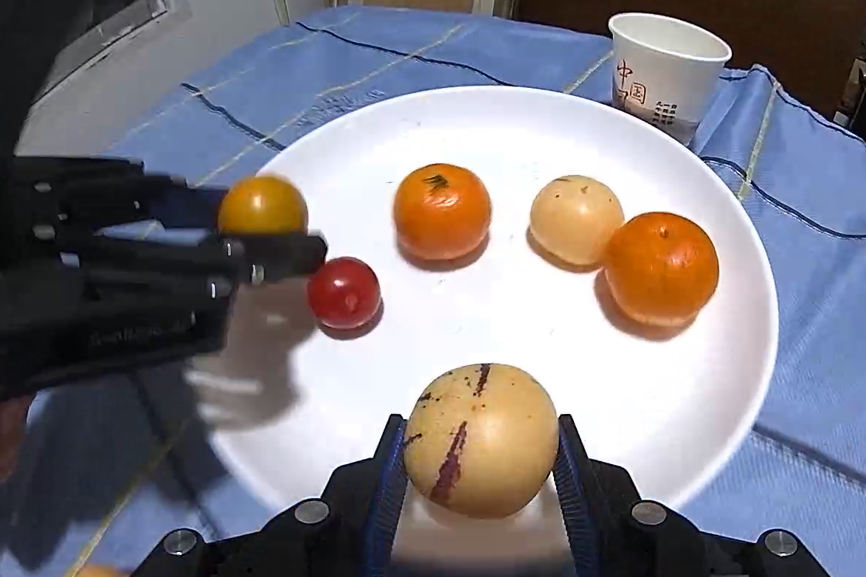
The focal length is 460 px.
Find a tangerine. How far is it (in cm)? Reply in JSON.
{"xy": [662, 271], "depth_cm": 16.1}
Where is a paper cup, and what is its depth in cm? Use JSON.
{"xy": [670, 60], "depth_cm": 19.7}
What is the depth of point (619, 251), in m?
0.172
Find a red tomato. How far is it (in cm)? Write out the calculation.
Location: (341, 291)
Endpoints: (343, 257), (343, 329)
Size in pixels = 329 - 257 = 72 px
Real size: about 2.9 cm
Depth = focal length * real size / size in pixels = 460 * 2.9 / 72 = 18.5 cm
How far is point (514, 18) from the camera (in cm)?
99.7
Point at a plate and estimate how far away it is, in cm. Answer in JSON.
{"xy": [293, 401], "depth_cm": 17.0}
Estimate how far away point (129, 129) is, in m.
0.325
